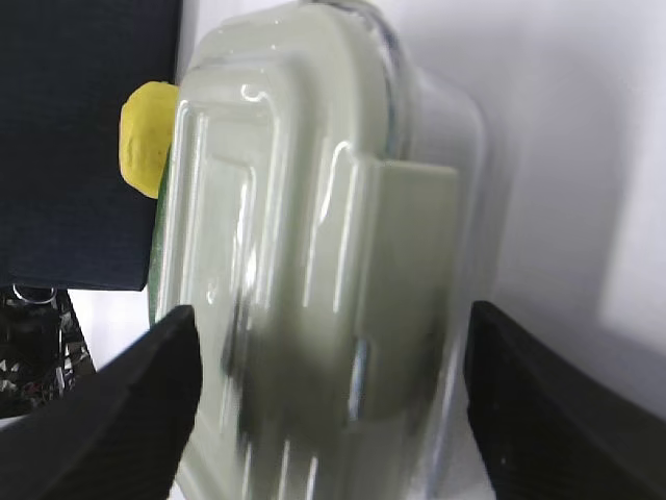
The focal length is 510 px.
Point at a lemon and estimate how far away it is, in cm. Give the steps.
Position in the image: (149, 109)
Edge pixels: (138, 190), (152, 81)
Apparent size = sqrt((152 - 138)**2 + (190 - 81)**2) = 110 px
Physical size ~ 6.1 cm
Depth = focal length * physical size / apparent size = 510 * 6.1 / 110 = 28.3 cm
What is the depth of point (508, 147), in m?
0.123
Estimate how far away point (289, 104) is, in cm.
9.7
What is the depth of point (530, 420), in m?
0.086
